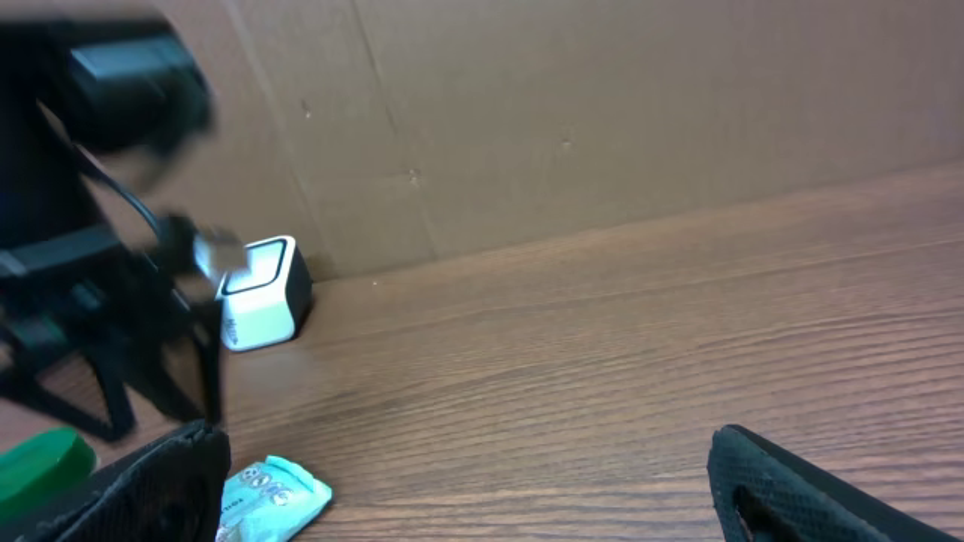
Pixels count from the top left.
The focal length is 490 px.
[request] To grab the teal wipes pack at 276,497, do I steer left or right?
[reply] left
[request] Find: distance between gripper tips and the green round lid at 48,464. Report lengths in millimeters.
[reply] 361 millimetres
[request] Estimate how much forward motion is left before the fingertips come level with the teal wipes pack at 276,497. Report lengths in millimeters.
[reply] 155 millimetres
[request] In camera terms, does the TCP go up or down to point at the teal wipes pack at 276,497?
[reply] down
